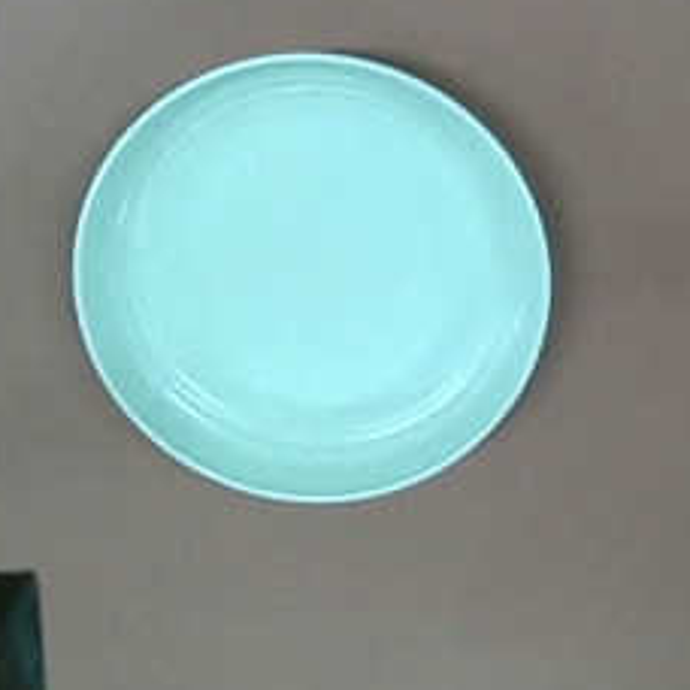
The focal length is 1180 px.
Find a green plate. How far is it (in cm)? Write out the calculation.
Pixel: (310, 276)
Edges: (74, 279), (552, 279)
Span in pixels = 552 − 74 = 478 px
Physical span ≈ 19.9 cm
Depth = focal length × physical span ÷ span in pixels = 1180 × 19.9 ÷ 478 = 49.1 cm
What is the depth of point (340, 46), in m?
0.486
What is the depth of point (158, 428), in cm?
50.9
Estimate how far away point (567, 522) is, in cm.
54.4
